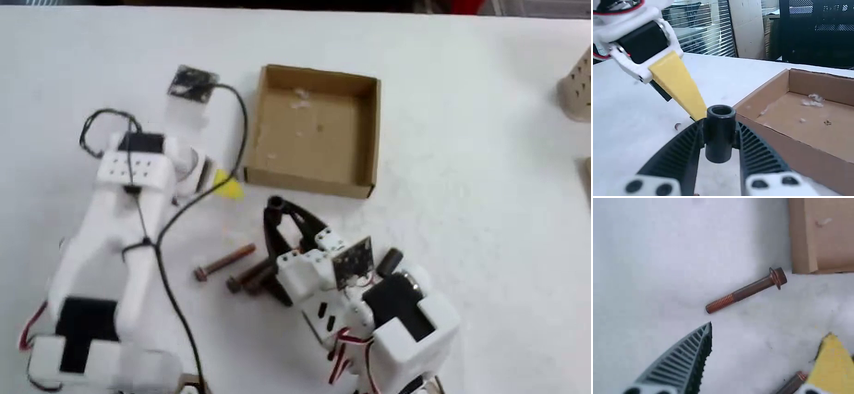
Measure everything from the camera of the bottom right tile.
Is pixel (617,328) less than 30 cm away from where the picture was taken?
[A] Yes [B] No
A
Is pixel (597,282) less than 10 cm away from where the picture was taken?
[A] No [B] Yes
A
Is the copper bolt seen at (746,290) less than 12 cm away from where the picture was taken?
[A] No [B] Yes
A
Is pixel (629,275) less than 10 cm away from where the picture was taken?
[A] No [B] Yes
A
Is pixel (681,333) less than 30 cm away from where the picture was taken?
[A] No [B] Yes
B
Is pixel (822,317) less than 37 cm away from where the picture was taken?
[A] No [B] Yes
B
